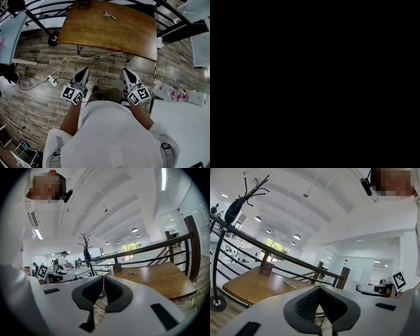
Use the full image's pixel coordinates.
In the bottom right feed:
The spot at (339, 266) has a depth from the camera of 4.1 m.
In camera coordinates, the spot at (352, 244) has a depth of 3.7 m.
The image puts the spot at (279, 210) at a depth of 4.0 m.
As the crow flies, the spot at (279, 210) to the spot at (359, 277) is 6.8 m.
